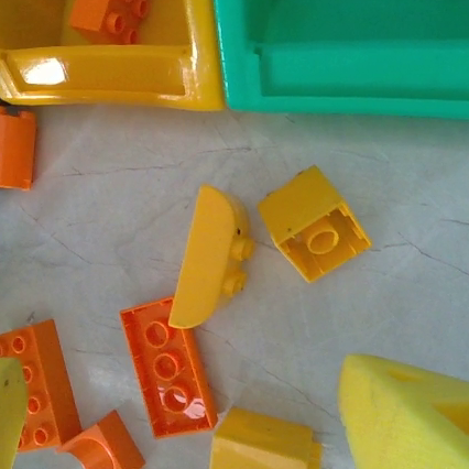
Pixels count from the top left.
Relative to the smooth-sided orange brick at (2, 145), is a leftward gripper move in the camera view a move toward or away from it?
toward
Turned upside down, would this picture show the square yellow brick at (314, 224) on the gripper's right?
no
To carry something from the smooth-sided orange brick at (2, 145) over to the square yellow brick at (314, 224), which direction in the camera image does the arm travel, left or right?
right
